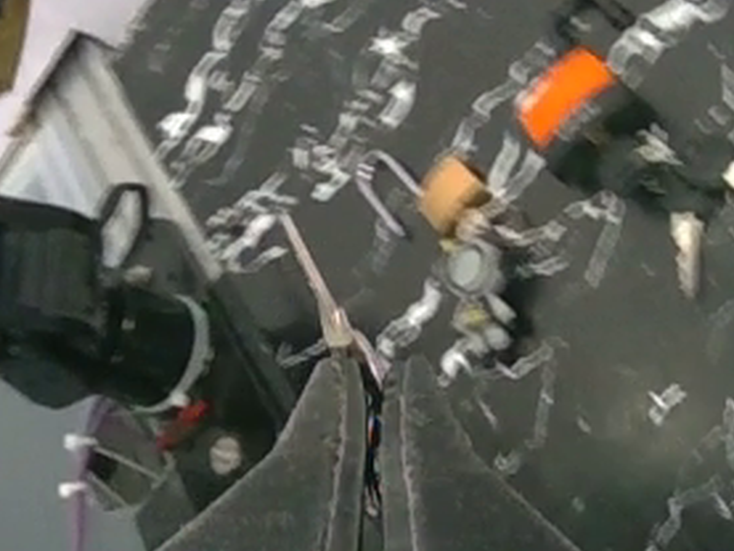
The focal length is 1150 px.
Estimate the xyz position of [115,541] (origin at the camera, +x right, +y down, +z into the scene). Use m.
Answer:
(-0.138, 0.145, 0.637)

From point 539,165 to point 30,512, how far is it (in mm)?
394

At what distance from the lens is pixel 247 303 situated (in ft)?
2.033

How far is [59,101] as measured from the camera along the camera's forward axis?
2.762 feet

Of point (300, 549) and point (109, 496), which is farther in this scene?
point (109, 496)

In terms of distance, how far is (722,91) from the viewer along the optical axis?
451mm

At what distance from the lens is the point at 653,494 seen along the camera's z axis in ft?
1.383

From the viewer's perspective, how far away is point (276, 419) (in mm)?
574

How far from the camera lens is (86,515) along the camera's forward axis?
2.168ft

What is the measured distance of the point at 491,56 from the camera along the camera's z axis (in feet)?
1.793

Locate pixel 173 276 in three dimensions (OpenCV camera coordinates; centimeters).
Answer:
(-11.0, 0.0, 66.1)

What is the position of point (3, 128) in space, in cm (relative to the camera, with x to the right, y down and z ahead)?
(-27.2, -11.1, 86.5)

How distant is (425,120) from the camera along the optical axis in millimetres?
564

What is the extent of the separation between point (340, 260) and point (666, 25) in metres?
0.197

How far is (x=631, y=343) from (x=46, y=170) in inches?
20.32

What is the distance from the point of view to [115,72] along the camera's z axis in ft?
2.624

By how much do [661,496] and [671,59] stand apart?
17.9cm

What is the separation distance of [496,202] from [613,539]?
16.1 centimetres

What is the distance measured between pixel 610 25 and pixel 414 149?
116mm
